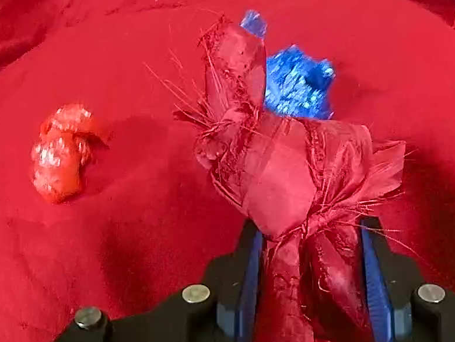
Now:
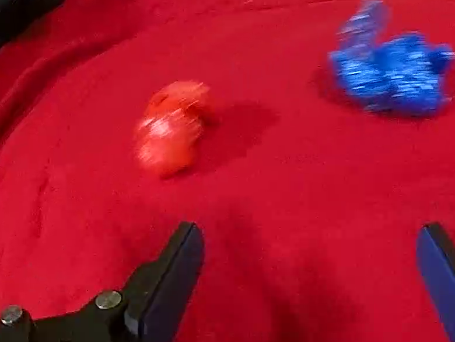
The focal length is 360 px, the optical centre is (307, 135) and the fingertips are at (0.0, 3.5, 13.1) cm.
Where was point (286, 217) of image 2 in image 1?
[163, 240]
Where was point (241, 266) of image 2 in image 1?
[121, 291]
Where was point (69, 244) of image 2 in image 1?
out of view
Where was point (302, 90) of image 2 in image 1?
[195, 98]
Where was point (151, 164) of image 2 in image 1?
[42, 191]
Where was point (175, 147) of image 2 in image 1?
[61, 175]
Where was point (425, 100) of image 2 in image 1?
[307, 117]
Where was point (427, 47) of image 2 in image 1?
[309, 64]
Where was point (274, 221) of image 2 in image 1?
[154, 242]
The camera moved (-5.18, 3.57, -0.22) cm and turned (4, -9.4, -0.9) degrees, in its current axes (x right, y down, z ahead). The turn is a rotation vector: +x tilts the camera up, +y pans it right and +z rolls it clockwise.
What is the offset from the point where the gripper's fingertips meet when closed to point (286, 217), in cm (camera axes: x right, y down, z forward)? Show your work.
In image 1: (163, 240)
Lens distortion: too large to triangulate
Depth ≈ 24.5 cm
Right of the camera = (x − centre x) × depth ÷ focal length = (286 − 307) × 24.5 ÷ 360 = -1.4 cm
Down from the camera = (y − centre y) × depth ÷ focal length = (217 − 135) × 24.5 ÷ 360 = 5.6 cm
Offset = (right, down, depth) − fingertips = (-1.4, 5.6, 24.5) − (0.0, 3.5, 13.1) = (-1.4, 2.1, 11.4) cm
If I closed now, would that point be between the fingertips? no
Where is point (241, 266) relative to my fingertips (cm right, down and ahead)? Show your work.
In image 1: (121, 291)
Lens distortion: too large to triangulate
Depth ≈ 21.7 cm
Right of the camera ≈ -4.3 cm
Down from the camera ≈ 8.4 cm
Offset = (right, down, depth) − fingertips = (-4.3, 8.4, 21.7) − (0.0, 3.5, 13.1) = (-4.3, 4.9, 8.6) cm
If I closed now, would that point be between the fingertips? no
